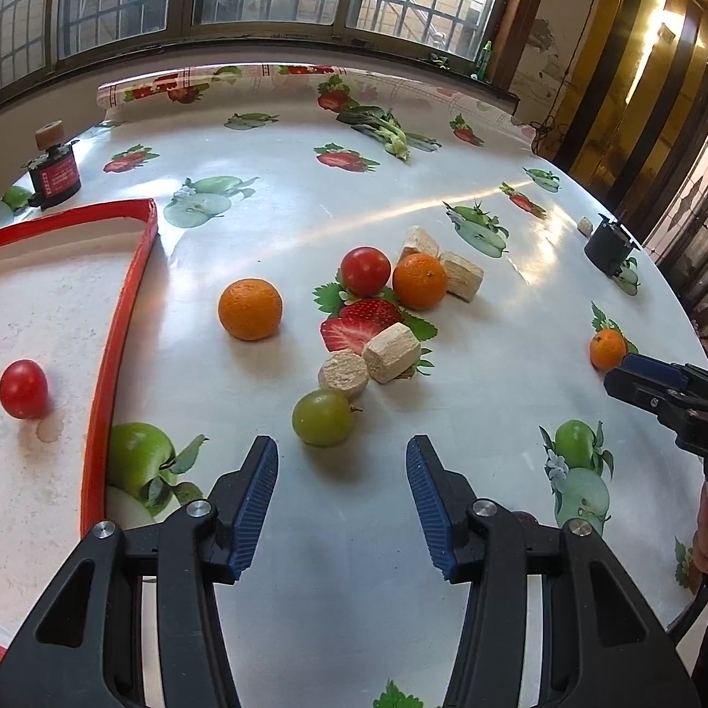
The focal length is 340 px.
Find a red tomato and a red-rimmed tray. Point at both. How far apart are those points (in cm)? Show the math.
Red tomato: pixel (365, 269), depth ≈ 20.3 cm
Red-rimmed tray: pixel (74, 279), depth ≈ 18.5 cm
Difference in the image plane ≈ 21.0 cm
Depth difference = 20.3 - 18.5 = 1.8 cm
Straight-line distance = √(difference in the image plane² + depth difference²) = √(21.0² + 1.8²) = 21.1 cm
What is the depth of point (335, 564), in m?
0.127
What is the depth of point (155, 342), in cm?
17.3
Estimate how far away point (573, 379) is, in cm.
21.6
